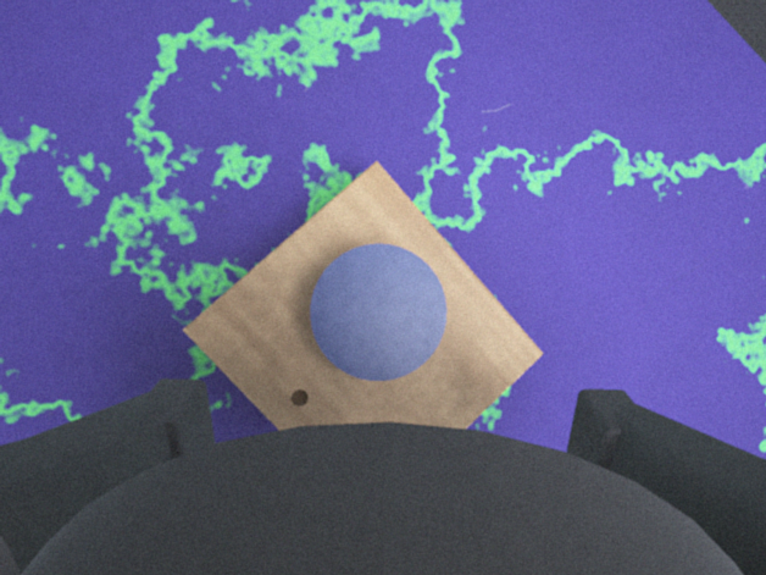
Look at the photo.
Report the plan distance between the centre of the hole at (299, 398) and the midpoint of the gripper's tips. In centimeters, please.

2.2

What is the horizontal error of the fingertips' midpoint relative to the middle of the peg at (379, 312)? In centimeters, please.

2.2

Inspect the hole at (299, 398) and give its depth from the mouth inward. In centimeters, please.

0.5

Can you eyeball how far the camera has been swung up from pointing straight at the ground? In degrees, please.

7

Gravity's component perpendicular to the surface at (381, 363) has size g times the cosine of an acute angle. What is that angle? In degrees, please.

0

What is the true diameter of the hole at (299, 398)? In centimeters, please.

0.5

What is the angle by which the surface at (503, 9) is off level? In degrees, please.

0

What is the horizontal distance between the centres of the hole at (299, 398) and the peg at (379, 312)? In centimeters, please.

3.3

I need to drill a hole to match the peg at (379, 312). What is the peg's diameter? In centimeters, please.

3.6

